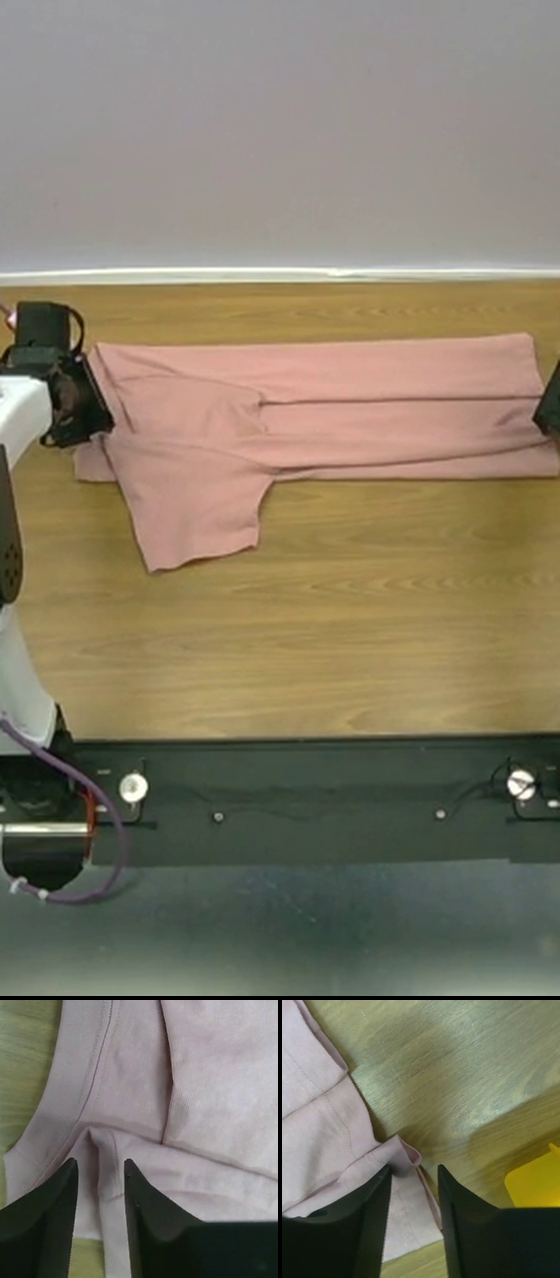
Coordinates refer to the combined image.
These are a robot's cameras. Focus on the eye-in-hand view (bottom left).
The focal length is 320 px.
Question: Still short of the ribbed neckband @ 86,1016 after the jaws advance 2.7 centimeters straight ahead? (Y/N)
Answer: Y

